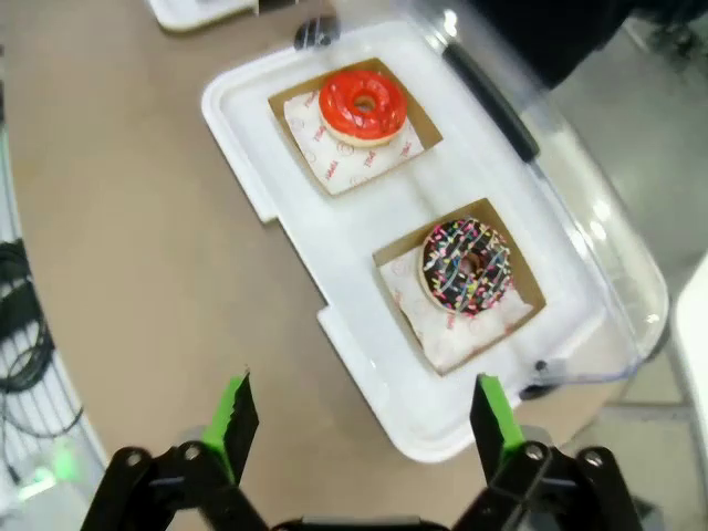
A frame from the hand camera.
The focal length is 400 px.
Operator: I want to know how far the spot at (x=114, y=398) is from the camera. Use millimetres. Tell me briefly.
Robot: Looks like 328 millimeters.
Operator: If you measured straight from the spot at (x=339, y=299) to the spot at (x=114, y=398) with a ruler, what would you get in millimetres? Tell me briefly.
Robot: Somewhere around 243 millimeters.
Operator: What's the z-distance of the spot at (x=439, y=329) from the camera in millimetres? Tell me briefly.
Robot: Roughly 380 millimeters from the viewpoint.
Operator: The spot at (x=250, y=176): how much farther than the spot at (x=575, y=176) in millimetres? Tell me briefly.
Robot: Roughly 142 millimeters farther from the camera.
